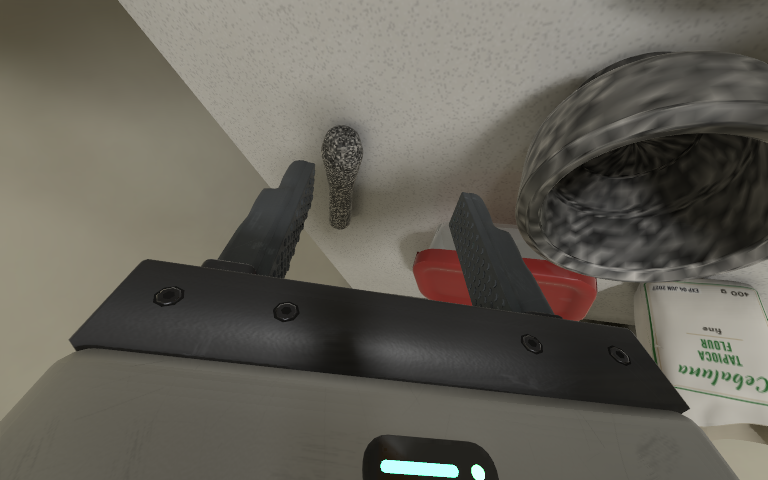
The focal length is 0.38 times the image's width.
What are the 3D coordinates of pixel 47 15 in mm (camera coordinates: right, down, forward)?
(-434, -289, 403)

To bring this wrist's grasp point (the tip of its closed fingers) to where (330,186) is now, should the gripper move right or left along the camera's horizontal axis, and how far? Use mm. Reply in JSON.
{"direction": "left", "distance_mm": 56}

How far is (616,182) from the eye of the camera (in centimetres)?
22.4

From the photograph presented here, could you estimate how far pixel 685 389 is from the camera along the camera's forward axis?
0.261 meters

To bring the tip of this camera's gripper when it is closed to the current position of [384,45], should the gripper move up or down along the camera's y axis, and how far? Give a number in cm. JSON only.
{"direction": "up", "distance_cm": 11.7}

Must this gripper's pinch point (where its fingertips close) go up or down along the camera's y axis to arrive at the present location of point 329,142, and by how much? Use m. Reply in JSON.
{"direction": "up", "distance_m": 0.063}

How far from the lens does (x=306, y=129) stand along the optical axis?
0.310m

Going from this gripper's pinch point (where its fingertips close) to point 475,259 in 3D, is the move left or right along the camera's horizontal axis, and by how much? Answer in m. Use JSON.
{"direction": "right", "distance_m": 0.034}

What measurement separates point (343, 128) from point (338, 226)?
13.8cm

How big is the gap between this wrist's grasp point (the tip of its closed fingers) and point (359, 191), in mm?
216

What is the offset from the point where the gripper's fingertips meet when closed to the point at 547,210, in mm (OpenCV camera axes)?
(107, 2, 56)

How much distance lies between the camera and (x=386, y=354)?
2.22 inches

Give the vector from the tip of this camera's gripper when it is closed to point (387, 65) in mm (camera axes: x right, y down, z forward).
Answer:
(1, -109, 82)

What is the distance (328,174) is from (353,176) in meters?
0.024

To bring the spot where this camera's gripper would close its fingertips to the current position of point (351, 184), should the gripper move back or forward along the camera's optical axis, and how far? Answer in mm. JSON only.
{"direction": "forward", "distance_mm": 166}

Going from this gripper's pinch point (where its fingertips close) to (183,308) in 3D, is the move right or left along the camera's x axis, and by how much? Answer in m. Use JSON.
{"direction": "left", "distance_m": 0.036}

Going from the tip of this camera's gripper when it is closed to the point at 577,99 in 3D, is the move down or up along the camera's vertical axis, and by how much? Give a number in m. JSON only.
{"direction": "up", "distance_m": 0.052}

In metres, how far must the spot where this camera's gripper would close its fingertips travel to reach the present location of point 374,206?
0.226

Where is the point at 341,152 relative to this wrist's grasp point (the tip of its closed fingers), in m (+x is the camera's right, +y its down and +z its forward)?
(-0.038, -0.054, 0.120)
